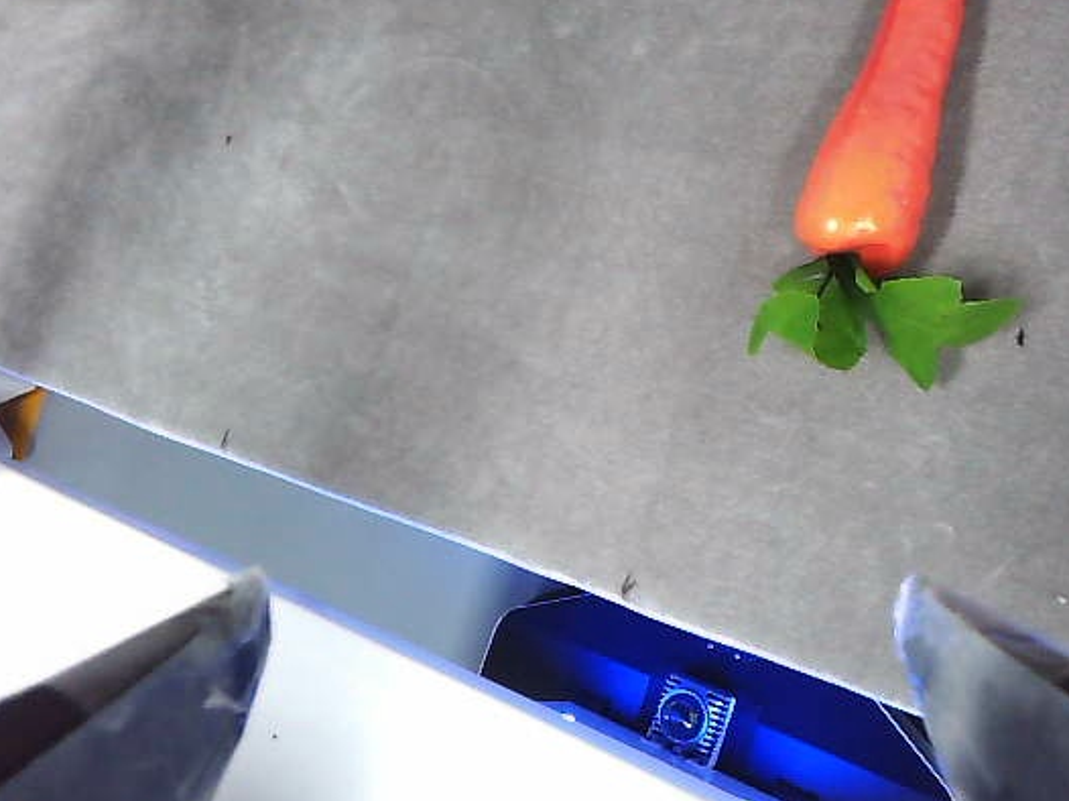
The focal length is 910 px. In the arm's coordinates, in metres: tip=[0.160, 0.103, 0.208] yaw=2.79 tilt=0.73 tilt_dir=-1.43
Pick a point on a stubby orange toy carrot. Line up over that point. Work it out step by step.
Stubby orange toy carrot: at (862, 206)
Spot straight below the gripper: (813, 642)
Offset right in the picture ≈ 0.029 m
Offset up in the picture ≈ 0.138 m
Picture right, in the arm's axes = (cos(yaw), sin(yaw)) = (cos(2.79), sin(2.79)) = (-0.939, 0.344)
Picture up, in the arm's axes = (-sin(yaw), cos(yaw)) = (-0.344, -0.939)
Move = offset right × picture right + offset up × picture up = 0.029 × (-0.939, 0.344) + 0.138 × (-0.344, -0.939) = (-0.075, -0.120) m
Target = tip + move = (0.160, 0.103) + (-0.075, -0.120) = (0.085, -0.017) m
Distance to move = √((-0.075)² + (-0.120)²) = 0.142 m
Lined up to begin with (within 0.02 m)? 0.142 ≥ 0.02, so no
